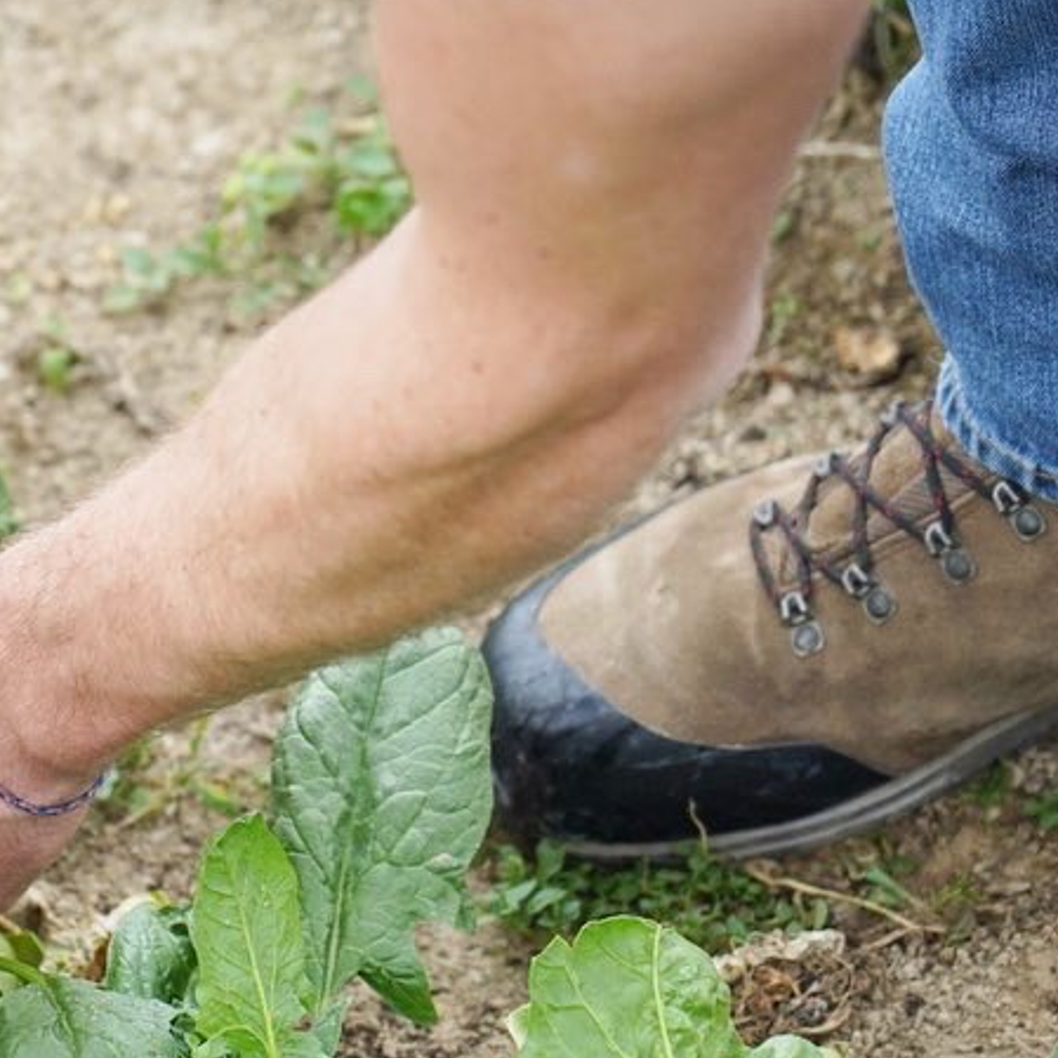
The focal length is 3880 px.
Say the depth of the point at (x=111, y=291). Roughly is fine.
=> It's roughly 1.5 m from the lens.
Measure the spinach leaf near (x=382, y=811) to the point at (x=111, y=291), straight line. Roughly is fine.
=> I get 0.5 m.
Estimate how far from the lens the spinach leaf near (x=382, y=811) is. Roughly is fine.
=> Maybe 1.1 m.
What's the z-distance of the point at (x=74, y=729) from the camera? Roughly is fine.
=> I'd estimate 1.0 m.
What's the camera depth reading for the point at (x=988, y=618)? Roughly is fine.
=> Approximately 1.2 m.
